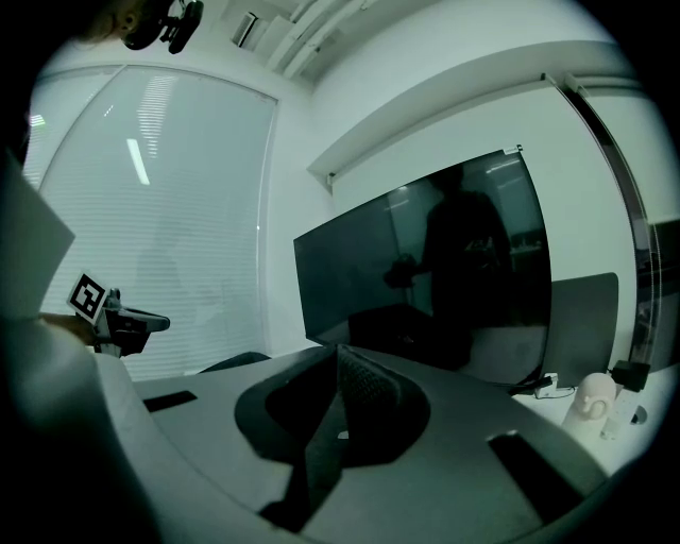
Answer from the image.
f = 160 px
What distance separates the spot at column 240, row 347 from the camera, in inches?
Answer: 23.1 inches
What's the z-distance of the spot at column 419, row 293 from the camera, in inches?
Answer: 10.3 inches
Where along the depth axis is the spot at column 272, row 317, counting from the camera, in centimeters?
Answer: 68.3 centimeters
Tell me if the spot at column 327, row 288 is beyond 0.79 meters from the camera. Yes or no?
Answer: no
